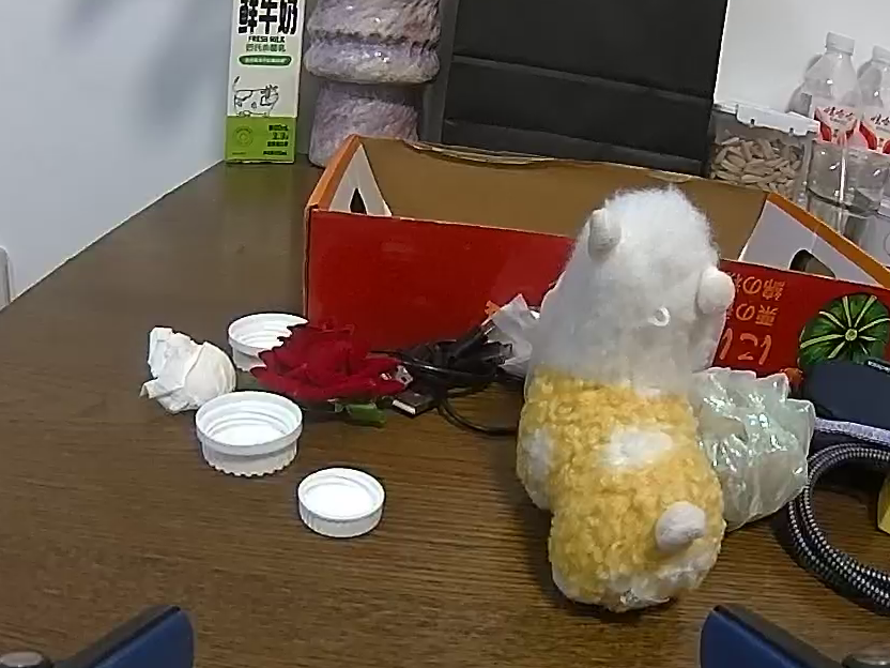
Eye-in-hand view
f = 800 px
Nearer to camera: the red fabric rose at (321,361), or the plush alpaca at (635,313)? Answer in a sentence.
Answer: Pretty sure it's the plush alpaca.
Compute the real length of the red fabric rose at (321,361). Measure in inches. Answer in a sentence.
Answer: My estimate is 2.3 inches.
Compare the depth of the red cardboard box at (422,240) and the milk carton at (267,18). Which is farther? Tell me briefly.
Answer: The milk carton, I'd say.
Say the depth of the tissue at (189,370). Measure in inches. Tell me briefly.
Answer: Depth: 12.9 inches.
